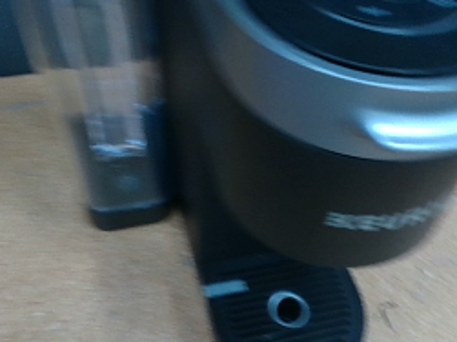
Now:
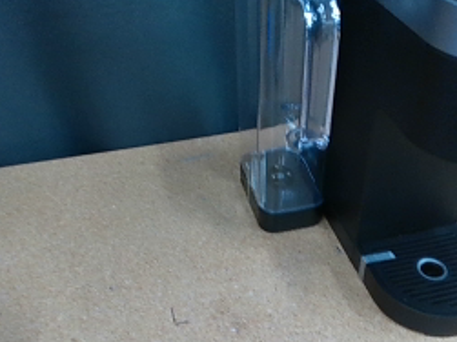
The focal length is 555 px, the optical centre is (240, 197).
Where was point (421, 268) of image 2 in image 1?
[277, 306]
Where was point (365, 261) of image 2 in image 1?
[206, 292]
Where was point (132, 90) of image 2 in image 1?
out of view
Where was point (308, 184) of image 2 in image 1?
[147, 178]
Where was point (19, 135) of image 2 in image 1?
out of view
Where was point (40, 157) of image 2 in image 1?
out of view
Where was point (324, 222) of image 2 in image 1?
[178, 217]
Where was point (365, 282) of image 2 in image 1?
[207, 315]
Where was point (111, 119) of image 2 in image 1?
out of view
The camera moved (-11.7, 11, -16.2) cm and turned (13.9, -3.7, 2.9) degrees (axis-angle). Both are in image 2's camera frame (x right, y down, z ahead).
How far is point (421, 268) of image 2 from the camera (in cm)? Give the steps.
Same point in image 1: (277, 306)
Lens distortion: small
Corrected for the turn = (277, 306) rotated by (-13.9, 3.7, -2.9) degrees = (328, 454)
Shift in y = 454 − 268 = 186 px
Pixels from centre = 454 − 197 = 257 px
Depth = (focal length × move down − pixels from centre × move ahead) / shift = (555 × 11 − 257 × (-16.2)) / 186 = (6105 − (-4163.4)) / 186 = 10268.4 / 186 = 55.2 cm
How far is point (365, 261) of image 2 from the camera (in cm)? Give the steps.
Same point in image 1: (206, 292)
Lens distortion: small
Corrected for the turn = (206, 292) rotated by (-13.9, 3.7, -2.9) degrees = (250, 440)
Shift in y = 440 − 261 = 179 px
Pixels from centre = 440 − 197 = 243 px
Depth = (focal length × move down − pixels from centre × move ahead) / shift = (555 × 11 − 243 × (-16.2)) / 179 = (6105 − (-3936.6)) / 179 = 10041.6 / 179 = 56.1 cm
